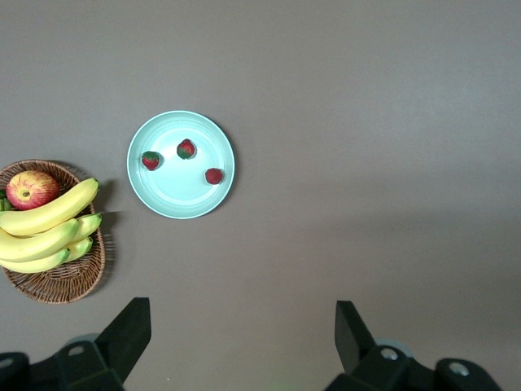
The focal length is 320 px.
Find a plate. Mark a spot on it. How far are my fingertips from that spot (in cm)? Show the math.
Where the fingertips would meet: at (243, 318), depth: about 16.4 cm
Plate: at (176, 191), depth: about 60.1 cm
Ahead = object depth - fingertip depth = 60.1 - 16.4 = 43.7 cm
Right of the fingertips: about -15.5 cm
Down from the fingertips: about -7.7 cm
Straight-line distance = sqrt(ahead^2 + right^2 + down^2) = sqrt(43.7^2 + (-15.5)^2 + (-7.7)^2) = 47.0 cm
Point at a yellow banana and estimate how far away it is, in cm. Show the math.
Position in the image: (45, 264)
Edge pixels: (5, 268), (67, 257)
Apparent size = sqrt((67 - 5)^2 + (268 - 257)^2) = 63 px
Real size: about 10.7 cm
Depth = focal length * real size / apparent size = 320 * 10.7 / 63 = 54.3 cm
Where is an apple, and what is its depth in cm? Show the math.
Position in the image: (31, 187)
Edge pixels: (26, 170), (38, 206)
Apparent size = sqrt((38 - 26)^2 + (206 - 170)^2) = 38 px
Real size: about 6.4 cm
Depth = focal length * real size / apparent size = 320 * 6.4 / 38 = 53.9 cm
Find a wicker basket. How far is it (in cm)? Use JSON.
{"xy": [67, 283], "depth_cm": 61.9}
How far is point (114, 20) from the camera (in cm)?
56.5
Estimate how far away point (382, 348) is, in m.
0.11
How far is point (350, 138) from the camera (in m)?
0.60
